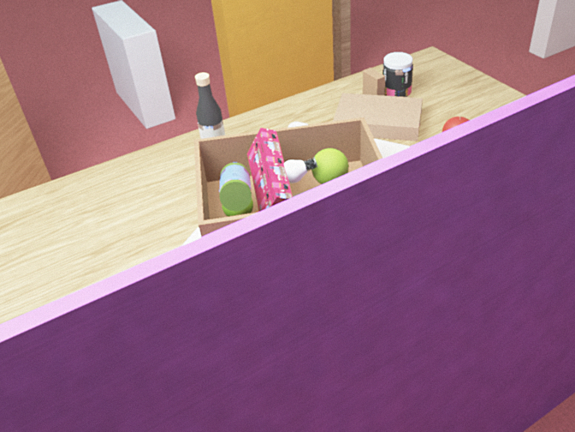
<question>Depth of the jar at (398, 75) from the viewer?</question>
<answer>approx. 1.63 meters</answer>
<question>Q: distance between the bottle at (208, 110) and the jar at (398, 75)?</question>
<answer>approx. 0.56 meters</answer>
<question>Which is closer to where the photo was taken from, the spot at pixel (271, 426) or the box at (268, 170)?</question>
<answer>the spot at pixel (271, 426)</answer>
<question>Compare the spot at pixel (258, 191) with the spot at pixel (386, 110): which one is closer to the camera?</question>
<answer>the spot at pixel (258, 191)</answer>
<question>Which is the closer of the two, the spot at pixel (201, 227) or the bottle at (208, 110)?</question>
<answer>the spot at pixel (201, 227)</answer>
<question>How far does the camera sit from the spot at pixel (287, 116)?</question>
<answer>approx. 1.66 meters</answer>
